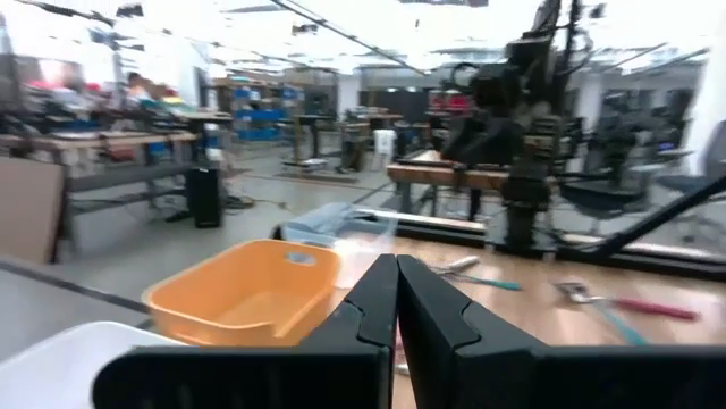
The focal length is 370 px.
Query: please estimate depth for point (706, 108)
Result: 3.759 m
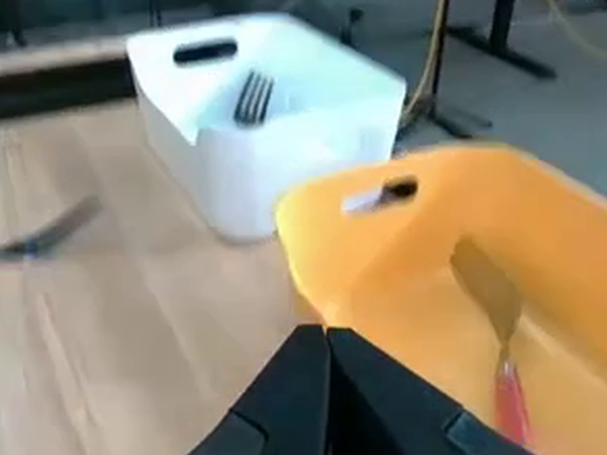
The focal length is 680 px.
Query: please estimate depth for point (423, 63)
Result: 3.203 m
